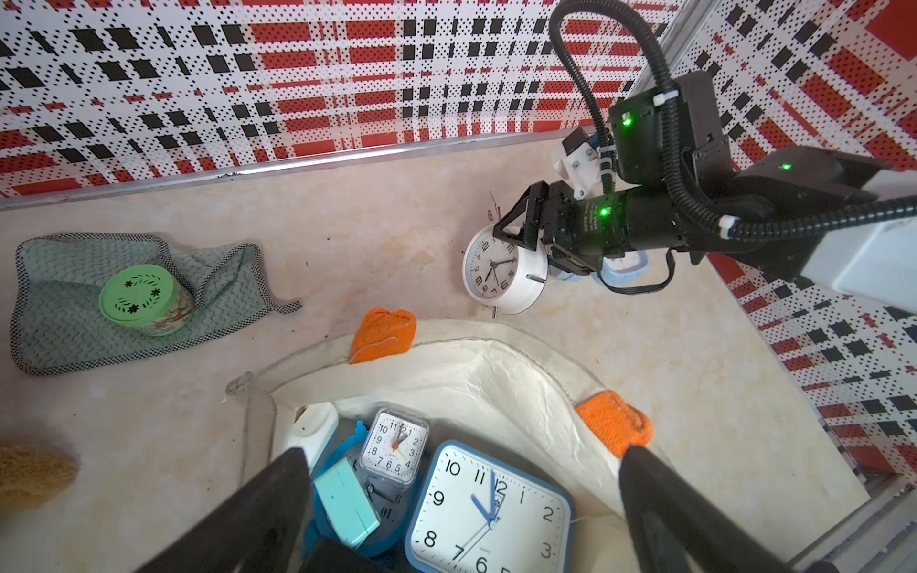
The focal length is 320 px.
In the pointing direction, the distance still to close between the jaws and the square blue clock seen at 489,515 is 0.115 m.
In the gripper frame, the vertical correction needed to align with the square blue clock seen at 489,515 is 0.231 m down.
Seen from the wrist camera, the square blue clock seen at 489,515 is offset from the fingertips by 0.024 m right.
